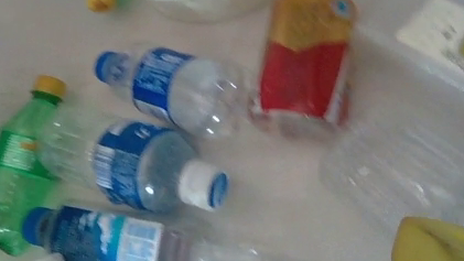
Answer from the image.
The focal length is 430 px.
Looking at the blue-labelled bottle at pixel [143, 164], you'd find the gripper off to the right in this shot.
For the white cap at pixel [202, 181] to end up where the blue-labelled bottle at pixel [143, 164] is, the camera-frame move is 39 millimetres to the left, 9 millimetres up and 11 millimetres forward.
